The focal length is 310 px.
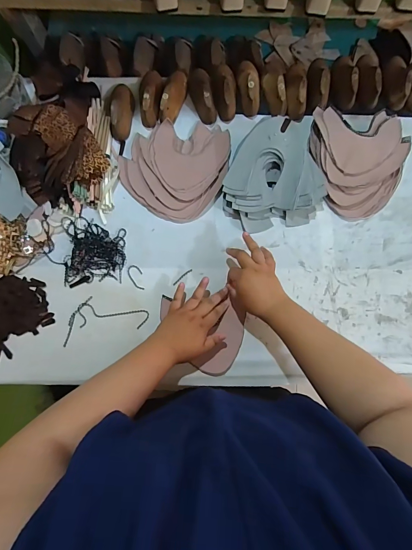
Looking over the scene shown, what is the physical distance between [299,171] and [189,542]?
0.601 meters

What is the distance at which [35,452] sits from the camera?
31.3 cm

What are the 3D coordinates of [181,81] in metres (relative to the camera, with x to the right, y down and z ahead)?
(-0.055, -0.441, 0.695)

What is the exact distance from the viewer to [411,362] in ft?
1.885

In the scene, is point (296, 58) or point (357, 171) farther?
point (296, 58)

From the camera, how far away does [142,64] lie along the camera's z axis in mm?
781

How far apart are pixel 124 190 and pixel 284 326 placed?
0.446 metres

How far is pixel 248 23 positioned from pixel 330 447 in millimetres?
1118

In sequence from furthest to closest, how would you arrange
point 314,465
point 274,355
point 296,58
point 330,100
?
1. point 296,58
2. point 330,100
3. point 274,355
4. point 314,465

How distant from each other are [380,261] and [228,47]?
29.55 inches

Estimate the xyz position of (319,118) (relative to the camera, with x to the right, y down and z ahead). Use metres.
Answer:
(0.240, -0.329, 0.644)

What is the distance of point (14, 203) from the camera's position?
0.621 metres

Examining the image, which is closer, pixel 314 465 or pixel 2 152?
pixel 314 465

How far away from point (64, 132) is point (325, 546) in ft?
2.339

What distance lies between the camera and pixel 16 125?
0.620 meters

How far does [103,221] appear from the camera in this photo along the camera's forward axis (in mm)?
652

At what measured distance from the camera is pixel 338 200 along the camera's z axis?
2.106 feet

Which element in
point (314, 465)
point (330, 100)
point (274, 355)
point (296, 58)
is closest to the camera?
point (314, 465)

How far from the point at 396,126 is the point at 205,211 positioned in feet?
1.465

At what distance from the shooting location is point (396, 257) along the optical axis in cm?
63.7

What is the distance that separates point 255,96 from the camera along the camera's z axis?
0.673 metres

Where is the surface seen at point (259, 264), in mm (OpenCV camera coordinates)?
(96, -19, 545)

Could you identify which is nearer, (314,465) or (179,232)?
(314,465)
